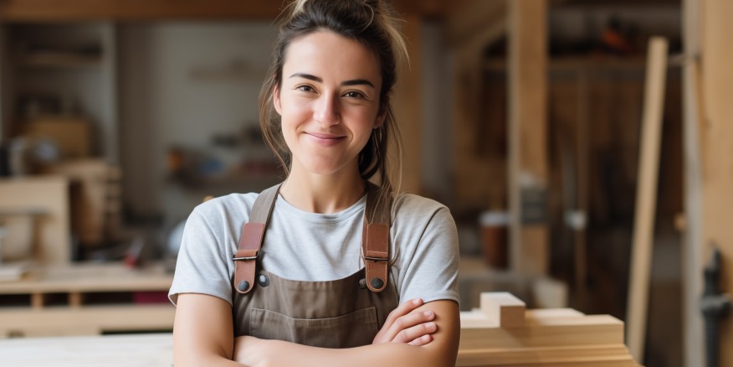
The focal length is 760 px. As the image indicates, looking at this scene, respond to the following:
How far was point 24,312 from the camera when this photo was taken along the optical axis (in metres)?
3.47

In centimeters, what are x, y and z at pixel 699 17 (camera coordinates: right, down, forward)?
(132, -66, 300)

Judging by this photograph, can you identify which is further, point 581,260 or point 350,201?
point 581,260

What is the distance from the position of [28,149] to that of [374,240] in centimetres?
482

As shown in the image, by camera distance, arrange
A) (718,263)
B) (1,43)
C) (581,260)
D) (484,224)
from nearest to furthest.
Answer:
(718,263)
(484,224)
(581,260)
(1,43)

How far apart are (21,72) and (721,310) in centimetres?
704

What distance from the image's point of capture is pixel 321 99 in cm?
157

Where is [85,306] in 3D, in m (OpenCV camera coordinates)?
(-1.31, 0.57, 3.59)

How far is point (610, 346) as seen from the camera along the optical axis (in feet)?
6.66

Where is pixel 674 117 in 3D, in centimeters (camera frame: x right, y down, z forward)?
(280, -60, 687)

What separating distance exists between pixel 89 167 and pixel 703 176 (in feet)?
15.6

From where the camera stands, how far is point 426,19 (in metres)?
8.02

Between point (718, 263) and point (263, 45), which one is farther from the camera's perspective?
point (263, 45)

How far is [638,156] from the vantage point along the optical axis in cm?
689

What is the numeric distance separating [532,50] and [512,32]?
0.17 m

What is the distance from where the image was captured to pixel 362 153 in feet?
5.91

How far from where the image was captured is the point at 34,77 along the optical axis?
7.81 meters

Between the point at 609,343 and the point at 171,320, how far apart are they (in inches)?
87.4

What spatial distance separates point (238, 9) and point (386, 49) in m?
6.11

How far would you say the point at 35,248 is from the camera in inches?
196

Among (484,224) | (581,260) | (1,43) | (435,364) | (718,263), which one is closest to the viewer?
(435,364)

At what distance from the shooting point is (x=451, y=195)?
789 cm
